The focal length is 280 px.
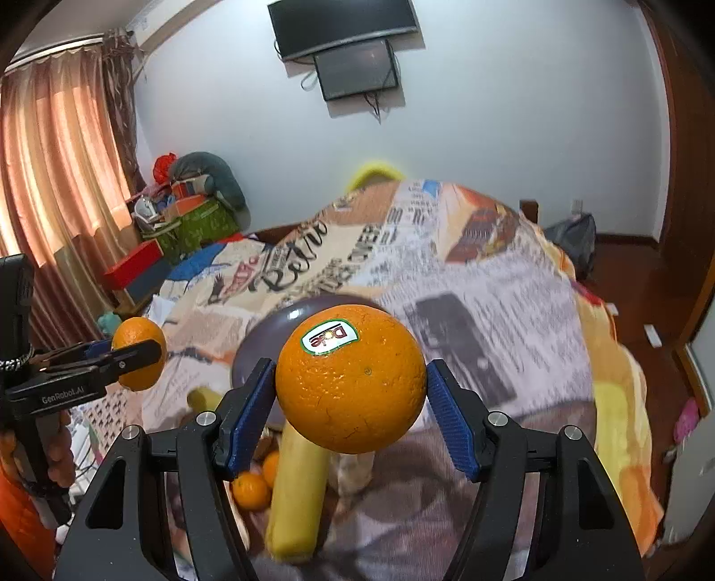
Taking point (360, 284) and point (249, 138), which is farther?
point (249, 138)

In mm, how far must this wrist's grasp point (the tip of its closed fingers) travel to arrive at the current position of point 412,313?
210

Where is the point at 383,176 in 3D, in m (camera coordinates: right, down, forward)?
(0.181, -0.663, 1.418)

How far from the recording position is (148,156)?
1567 mm

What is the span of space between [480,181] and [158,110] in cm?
227.6

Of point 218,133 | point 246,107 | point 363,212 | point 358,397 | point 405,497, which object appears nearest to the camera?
point 358,397

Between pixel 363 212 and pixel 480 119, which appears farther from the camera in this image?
pixel 480 119

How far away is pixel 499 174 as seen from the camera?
1.264 meters

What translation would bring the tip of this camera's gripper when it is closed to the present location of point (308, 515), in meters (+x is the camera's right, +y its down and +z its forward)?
(-0.028, 0.103, 0.006)

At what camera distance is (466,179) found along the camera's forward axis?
1338mm

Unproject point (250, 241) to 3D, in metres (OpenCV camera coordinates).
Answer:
(-0.415, -0.229, 1.085)

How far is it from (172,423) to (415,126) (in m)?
1.526

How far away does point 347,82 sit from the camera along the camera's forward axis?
1073 mm

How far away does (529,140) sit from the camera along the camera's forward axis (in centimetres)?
108.6

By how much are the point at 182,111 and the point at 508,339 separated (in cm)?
217.0

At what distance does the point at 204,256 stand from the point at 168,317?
2.173 feet

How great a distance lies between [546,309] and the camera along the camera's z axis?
0.286 m

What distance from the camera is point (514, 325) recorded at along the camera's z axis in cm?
28.1

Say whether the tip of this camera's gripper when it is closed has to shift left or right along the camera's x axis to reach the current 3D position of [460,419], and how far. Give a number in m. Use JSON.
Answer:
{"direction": "right", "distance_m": 0.031}

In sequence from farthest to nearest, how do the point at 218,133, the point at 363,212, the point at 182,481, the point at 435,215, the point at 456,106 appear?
1. the point at 218,133
2. the point at 456,106
3. the point at 363,212
4. the point at 435,215
5. the point at 182,481

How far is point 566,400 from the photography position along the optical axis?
194 millimetres

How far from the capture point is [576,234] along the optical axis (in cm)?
102.3

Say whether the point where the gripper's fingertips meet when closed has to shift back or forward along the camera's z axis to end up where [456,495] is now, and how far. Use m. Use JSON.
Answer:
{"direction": "forward", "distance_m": 0.023}

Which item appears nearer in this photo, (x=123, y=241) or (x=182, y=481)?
(x=182, y=481)

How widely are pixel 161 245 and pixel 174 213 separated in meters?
0.240

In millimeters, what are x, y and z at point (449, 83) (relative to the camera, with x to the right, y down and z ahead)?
(502, -1083, 1027)

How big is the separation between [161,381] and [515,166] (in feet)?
5.574
